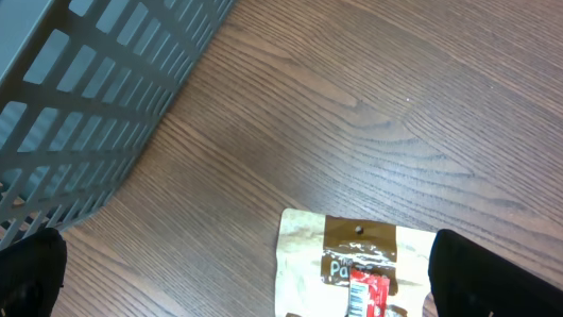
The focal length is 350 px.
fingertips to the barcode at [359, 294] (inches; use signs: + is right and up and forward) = 4.2, -7.9, 5.6
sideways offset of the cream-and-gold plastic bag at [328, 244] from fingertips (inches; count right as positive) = 3.3
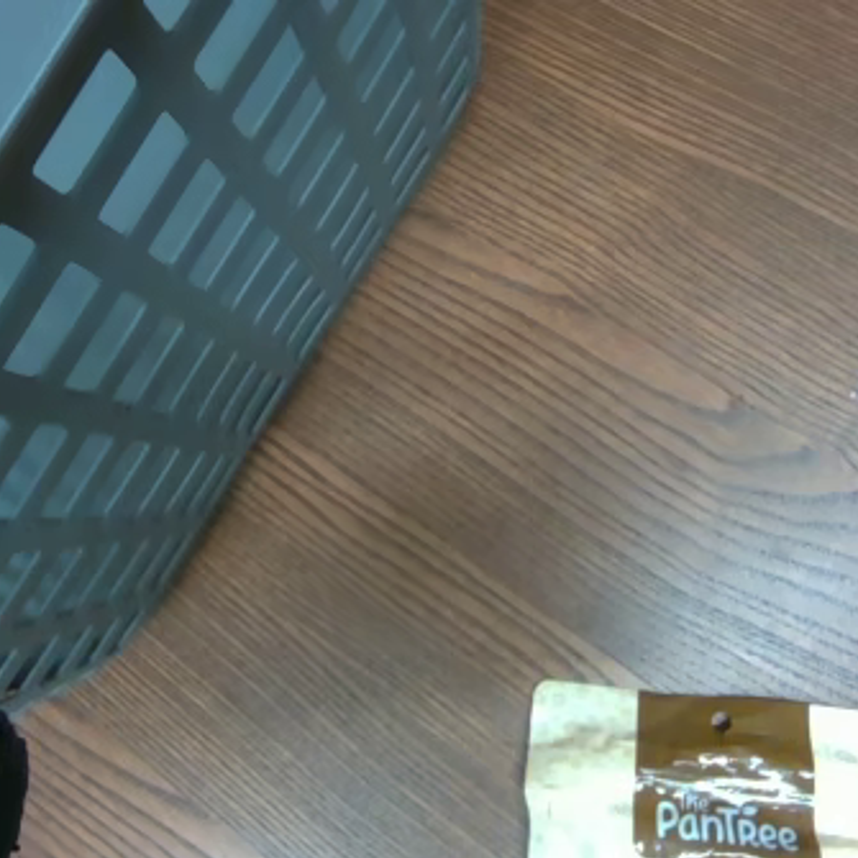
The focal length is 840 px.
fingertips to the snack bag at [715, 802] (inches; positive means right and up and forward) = 4.2, -8.0, 6.8
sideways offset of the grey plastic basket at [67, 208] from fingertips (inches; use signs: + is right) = -2.9
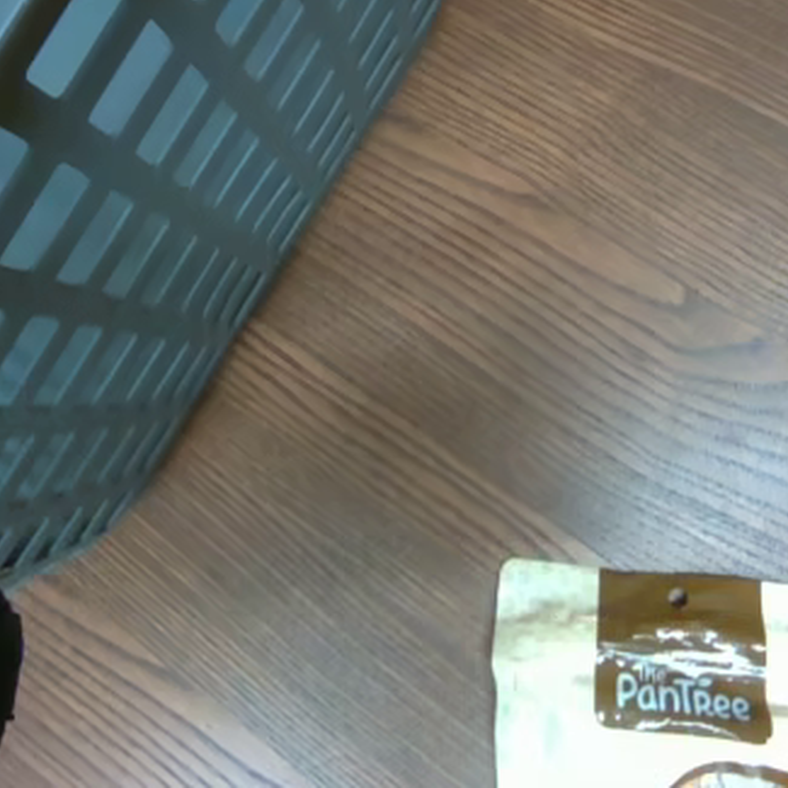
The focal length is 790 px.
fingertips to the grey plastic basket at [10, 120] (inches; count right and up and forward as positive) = -3.0, 1.9, 3.1
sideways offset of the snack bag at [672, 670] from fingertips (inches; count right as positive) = 4.3
